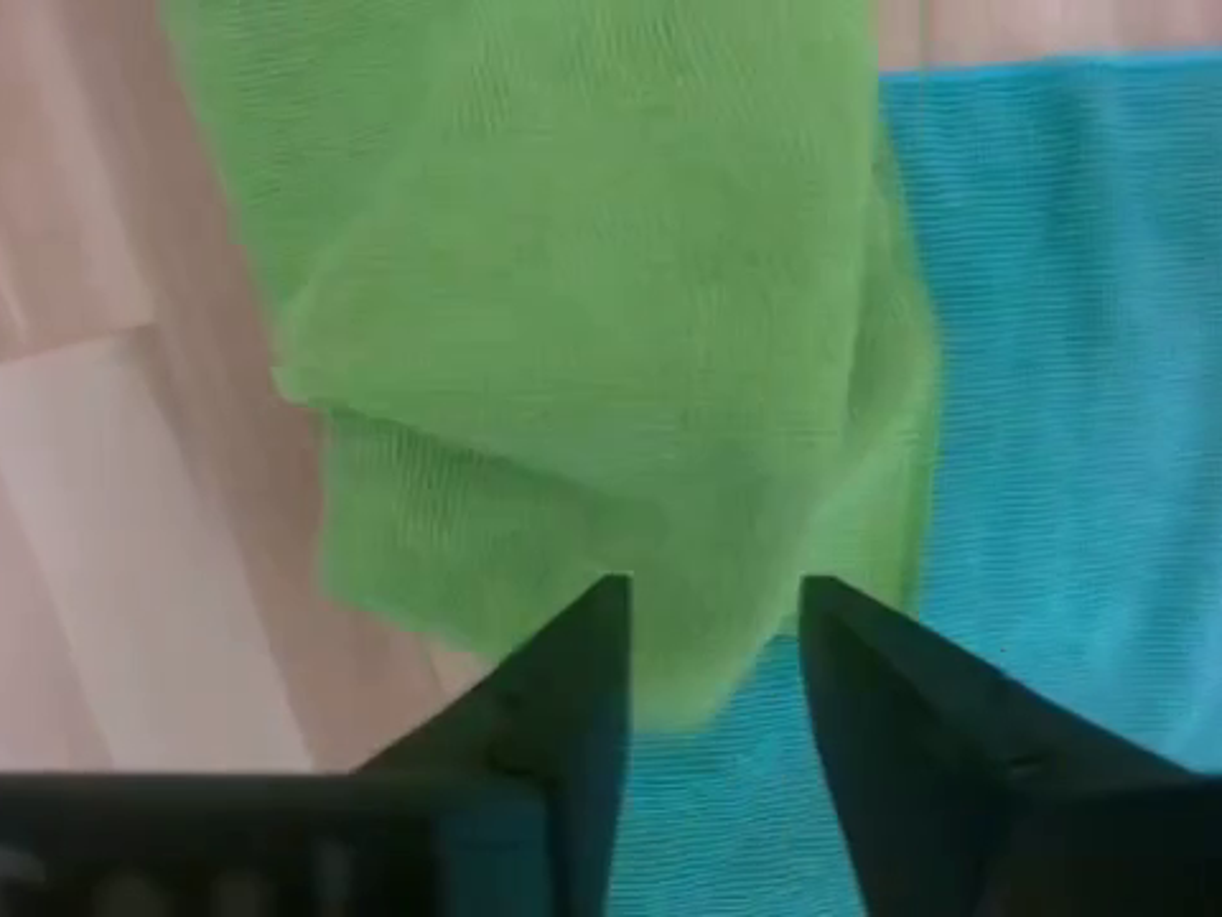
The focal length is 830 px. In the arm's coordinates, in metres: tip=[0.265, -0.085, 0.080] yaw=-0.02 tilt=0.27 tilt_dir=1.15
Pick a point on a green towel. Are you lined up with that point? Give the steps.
Green towel: pixel (563, 189)
Where the gripper would land: (641, 498)
Offset right in the image ≈ -0.018 m
Offset up in the image ≈ 0.068 m
Image right, in the arm's axes = (cos(yaw), sin(yaw)) = (cos(-0.02), sin(-0.02)) = (1.000, -0.020)
Image up, in the arm's axes = (-sin(yaw), cos(yaw)) = (0.020, 1.000)
Move = offset right × image right + offset up × image up = -0.018 × (1.000, -0.020) + 0.068 × (0.020, 1.000) = (-0.017, 0.068) m
Target = tip + move = (0.265, -0.085) + (-0.017, 0.068) = (0.248, -0.017) m
Length of the move = √((-0.017)² + 0.068²) = 0.070 m
Lined up (within 0.02 m)? 0.070 ≥ 0.02, so no
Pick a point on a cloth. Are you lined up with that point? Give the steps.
Cloth: pixel (1179, 207)
Where the gripper would land: (641, 498)
Offset right in the image ≈ 0.137 m
Offset up in the image ≈ 0.072 m
Image right, in the arm's axes = (cos(yaw), sin(yaw)) = (cos(-0.02), sin(-0.02)) = (1.000, -0.020)
Image up, in the arm's axes = (-sin(yaw), cos(yaw)) = (0.020, 1.000)
Move = offset right × image right + offset up × image up = 0.137 × (1.000, -0.020) + 0.072 × (0.020, 1.000) = (0.138, 0.069) m
Target = tip + move = (0.265, -0.085) + (0.138, 0.069) = (0.403, -0.016) m
Length of the move = √(0.138² + 0.069²) = 0.154 m
Lined up (within 0.02 m)? 0.154 ≥ 0.02, so no
